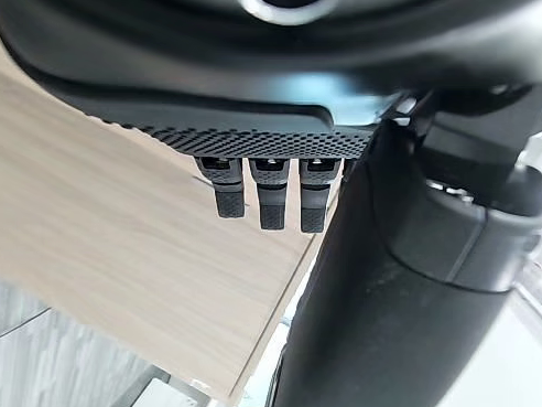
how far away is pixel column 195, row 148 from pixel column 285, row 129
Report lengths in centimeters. 3.6 cm.
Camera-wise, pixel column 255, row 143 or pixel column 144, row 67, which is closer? Pixel column 144, row 67.
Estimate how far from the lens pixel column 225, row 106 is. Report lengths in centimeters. 6.1 cm.
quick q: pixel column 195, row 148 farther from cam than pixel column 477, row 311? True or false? True.
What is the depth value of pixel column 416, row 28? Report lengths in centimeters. 4.1 cm.
